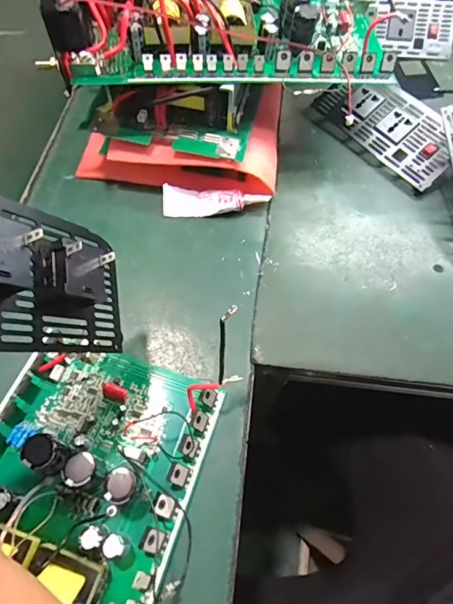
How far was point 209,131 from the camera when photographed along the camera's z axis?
1.438ft

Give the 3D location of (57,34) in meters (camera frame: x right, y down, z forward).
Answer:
(-0.152, -0.241, 0.353)

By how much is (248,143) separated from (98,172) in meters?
0.182

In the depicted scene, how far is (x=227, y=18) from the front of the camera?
15.04 inches

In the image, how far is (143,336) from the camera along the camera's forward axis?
0.399m

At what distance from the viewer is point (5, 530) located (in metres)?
0.290

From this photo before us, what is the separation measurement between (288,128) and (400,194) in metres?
0.169

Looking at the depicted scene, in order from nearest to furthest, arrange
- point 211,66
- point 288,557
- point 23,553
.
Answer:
point 23,553
point 211,66
point 288,557

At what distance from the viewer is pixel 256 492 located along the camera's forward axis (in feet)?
3.285

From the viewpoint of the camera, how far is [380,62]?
0.406 meters

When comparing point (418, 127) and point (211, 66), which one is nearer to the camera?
point (211, 66)

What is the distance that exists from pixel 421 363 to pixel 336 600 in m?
0.287

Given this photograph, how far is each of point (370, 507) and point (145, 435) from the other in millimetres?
295

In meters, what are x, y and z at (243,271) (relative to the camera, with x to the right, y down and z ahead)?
(0.018, -0.034, 0.433)

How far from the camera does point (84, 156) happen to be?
0.486 metres

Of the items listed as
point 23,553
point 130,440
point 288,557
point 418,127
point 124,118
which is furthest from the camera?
point 288,557

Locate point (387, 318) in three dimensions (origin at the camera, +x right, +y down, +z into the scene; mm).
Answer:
(166, 17, 407)

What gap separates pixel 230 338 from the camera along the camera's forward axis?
1.317 ft

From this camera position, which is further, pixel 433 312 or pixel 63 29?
pixel 433 312

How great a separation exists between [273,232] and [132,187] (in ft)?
0.585

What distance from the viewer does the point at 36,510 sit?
323 millimetres

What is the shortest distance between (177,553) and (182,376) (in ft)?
0.458

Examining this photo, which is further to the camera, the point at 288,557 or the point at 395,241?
the point at 288,557
